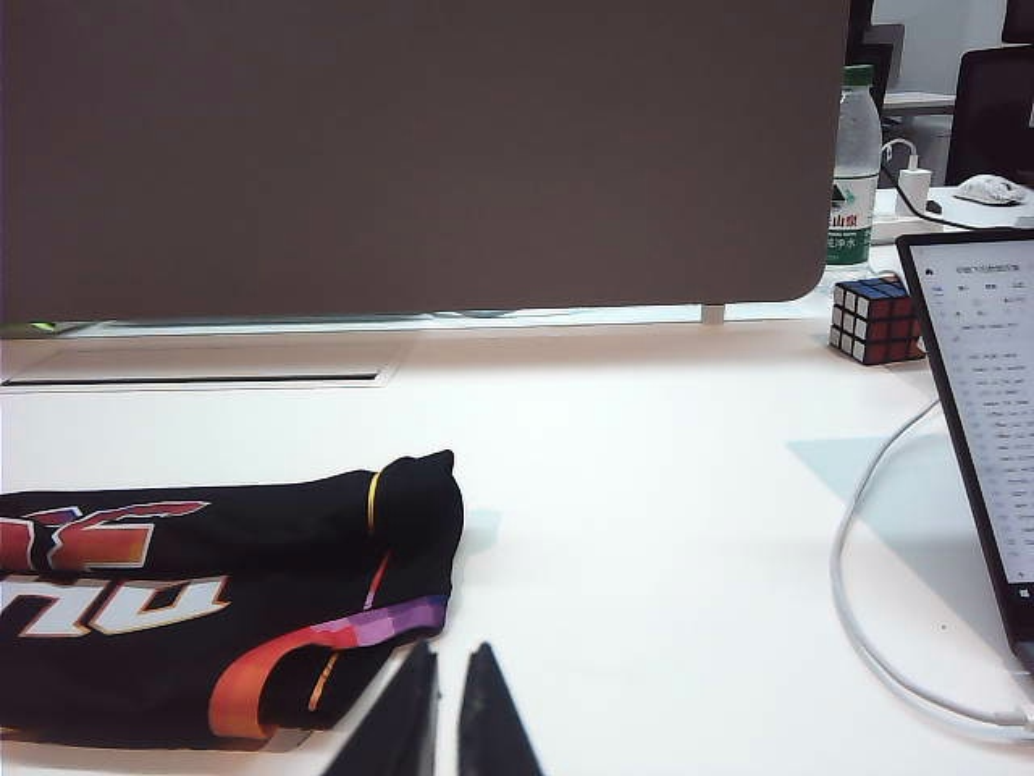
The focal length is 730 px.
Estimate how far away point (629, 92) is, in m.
0.65
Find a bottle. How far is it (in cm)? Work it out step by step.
Location: (860, 136)
Edges: (847, 265), (866, 64)
Span in pixels = sqrt((866 - 847)^2 + (265 - 64)^2) = 202 px
True span: about 19.4 cm
Depth = focal length * true span / span in pixels = 730 * 19.4 / 202 = 70.1 cm
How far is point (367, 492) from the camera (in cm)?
39.3
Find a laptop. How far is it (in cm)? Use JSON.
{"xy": [971, 278], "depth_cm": 35.9}
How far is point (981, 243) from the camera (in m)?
0.36
